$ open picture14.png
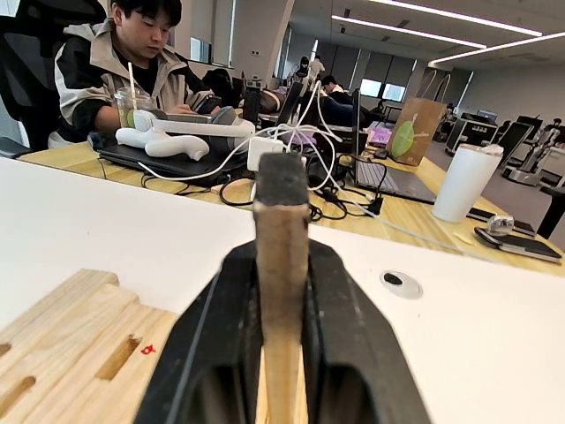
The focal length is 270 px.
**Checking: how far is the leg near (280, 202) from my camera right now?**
Around 0.063 m

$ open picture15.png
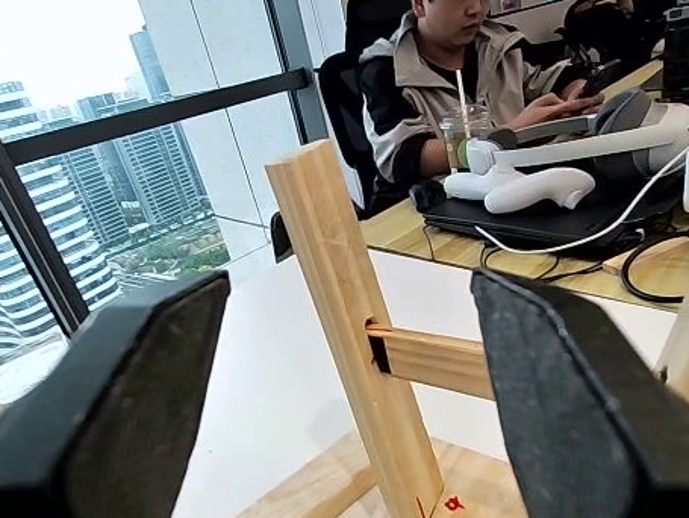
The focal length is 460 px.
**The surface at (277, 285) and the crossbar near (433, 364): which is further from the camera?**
The surface at (277, 285)

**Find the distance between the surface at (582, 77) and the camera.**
Around 1.157 m

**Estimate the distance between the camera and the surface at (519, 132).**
Around 0.813 m

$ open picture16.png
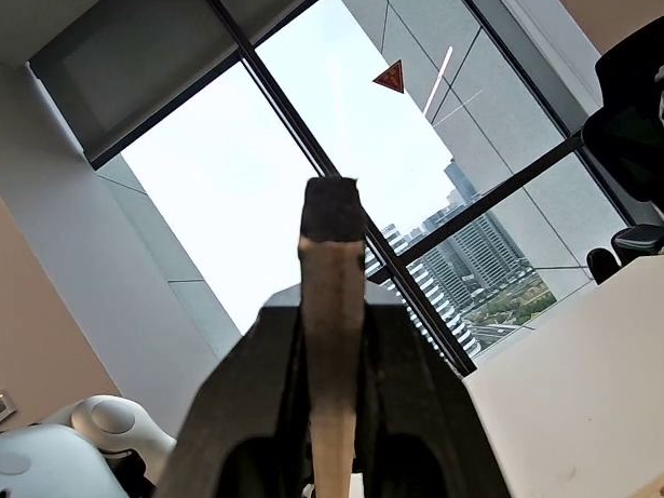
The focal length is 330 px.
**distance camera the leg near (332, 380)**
Around 0.079 m

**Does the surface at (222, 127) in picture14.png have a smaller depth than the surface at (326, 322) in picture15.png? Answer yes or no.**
No

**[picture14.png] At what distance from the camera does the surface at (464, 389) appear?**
Around 0.251 m

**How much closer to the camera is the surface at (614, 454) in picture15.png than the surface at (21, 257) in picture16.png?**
1.001 m

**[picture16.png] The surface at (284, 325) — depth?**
Around 0.072 m

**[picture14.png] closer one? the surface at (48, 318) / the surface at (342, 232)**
The surface at (48, 318)

